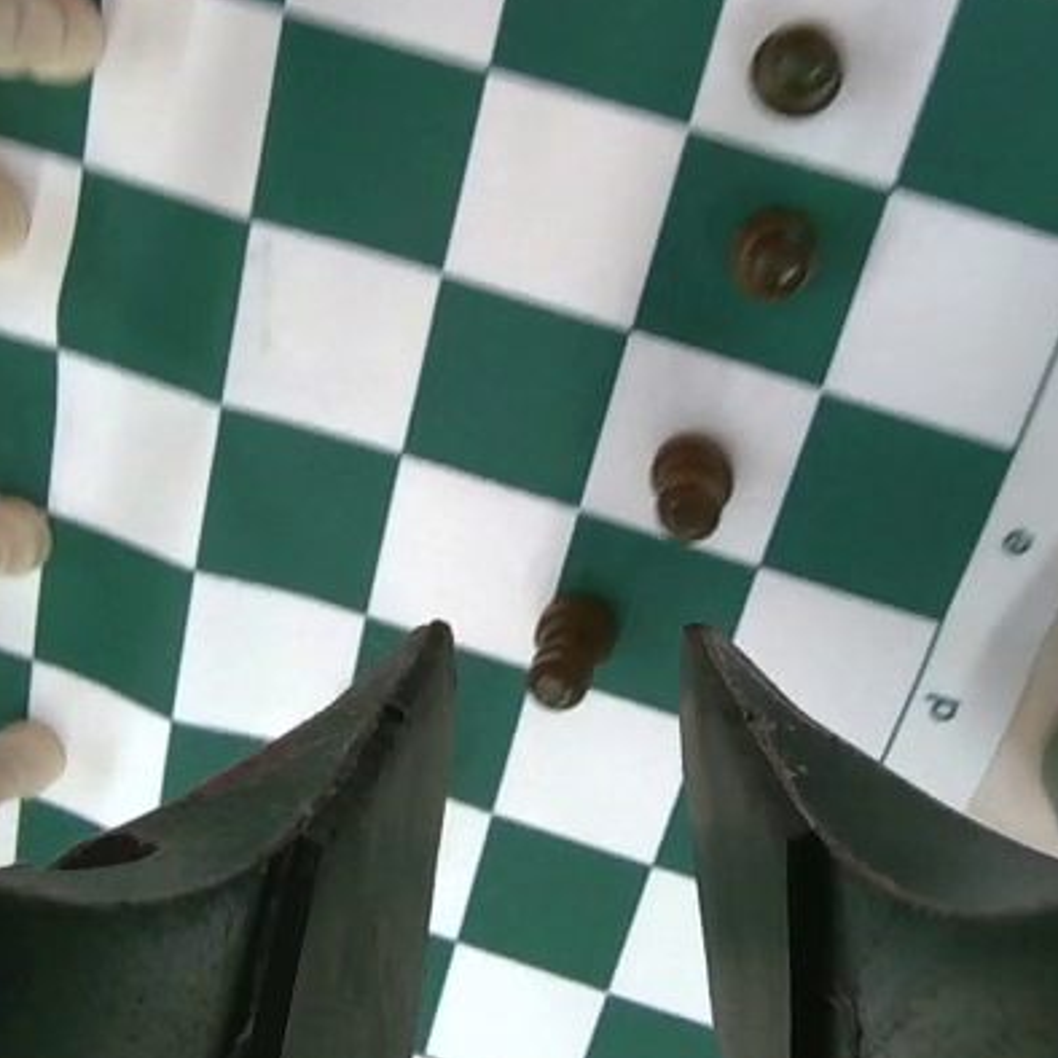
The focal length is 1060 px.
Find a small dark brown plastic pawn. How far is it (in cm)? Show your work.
Location: (578, 624)
Opposite edges: (536, 643), (603, 660)
Span in the image = sqrt((603 - 536)**2 + (660 - 643)**2) = 69 px
True span ~ 1.4 cm
Distance from the camera = focal length * true span / span in the image = 1060 * 1.4 / 69 = 21.5 cm
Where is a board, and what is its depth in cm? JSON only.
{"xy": [353, 328], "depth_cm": 20.3}
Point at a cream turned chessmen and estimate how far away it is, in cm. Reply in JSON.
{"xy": [6, 538], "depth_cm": 21.7}
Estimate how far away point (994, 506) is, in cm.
19.6
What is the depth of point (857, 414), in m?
0.195
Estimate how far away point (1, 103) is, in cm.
19.9
